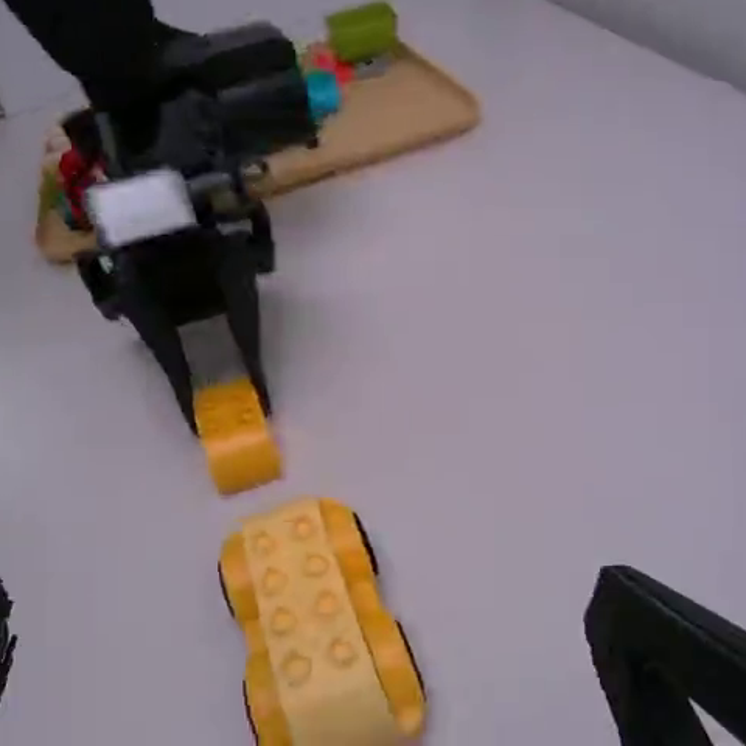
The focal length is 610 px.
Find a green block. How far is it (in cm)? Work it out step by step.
Position in the image: (362, 31)
Opposite edges: (330, 42), (397, 22)
Size in the image = √((397 − 330)² + (42 − 22)²) = 70 px
Physical size ≈ 6.5 cm
Depth = focal length × physical size / size in the image = 610 × 6.5 / 70 = 56.6 cm
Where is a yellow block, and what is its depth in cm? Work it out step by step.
Position in the image: (241, 449)
Opposite edges: (203, 446), (268, 424)
Size in the image = √((268 − 203)² + (446 − 424)²) = 69 px
Physical size ≈ 3.2 cm
Depth = focal length × physical size / size in the image = 610 × 3.2 / 69 = 28.3 cm
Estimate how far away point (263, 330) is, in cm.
37.4
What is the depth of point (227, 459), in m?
0.288
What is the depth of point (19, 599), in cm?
28.2
